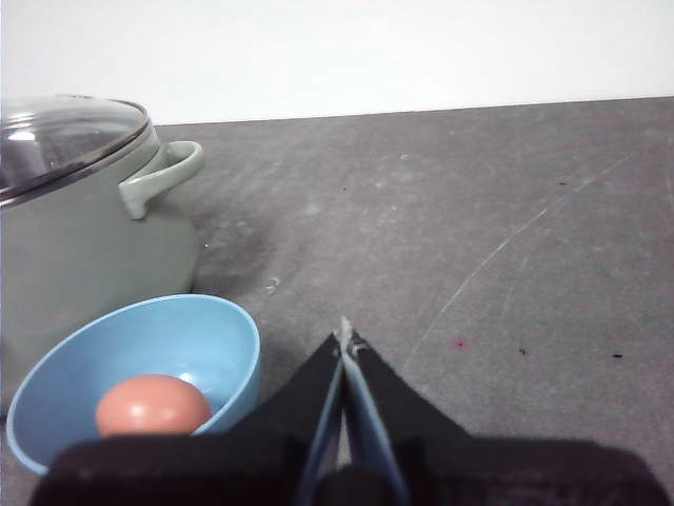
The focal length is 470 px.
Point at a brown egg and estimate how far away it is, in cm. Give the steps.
Location: (154, 407)
Edges: (97, 407), (208, 402)
Size in the image = √((208 − 97)² + (407 − 402)²) = 111 px
Actual size ≈ 5.6 cm
Distance from the camera = focal length × actual size / size in the image = 470 × 5.6 / 111 = 23.7 cm
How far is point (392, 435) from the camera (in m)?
0.079
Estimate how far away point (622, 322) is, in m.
0.307
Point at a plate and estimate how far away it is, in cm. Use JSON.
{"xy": [212, 337], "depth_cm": 28.7}
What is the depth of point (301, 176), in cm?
58.7
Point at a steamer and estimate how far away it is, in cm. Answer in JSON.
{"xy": [85, 233], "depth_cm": 26.8}
